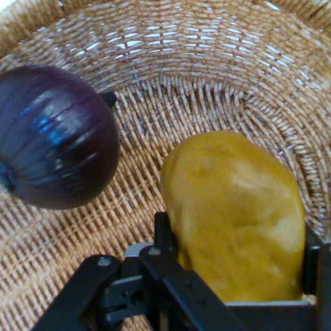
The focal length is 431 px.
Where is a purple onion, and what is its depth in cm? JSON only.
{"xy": [47, 147], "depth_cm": 19.2}
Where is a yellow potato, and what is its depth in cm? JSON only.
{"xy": [232, 213], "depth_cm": 14.7}
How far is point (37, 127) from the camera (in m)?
0.191
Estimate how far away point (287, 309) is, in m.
0.111
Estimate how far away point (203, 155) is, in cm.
15.6
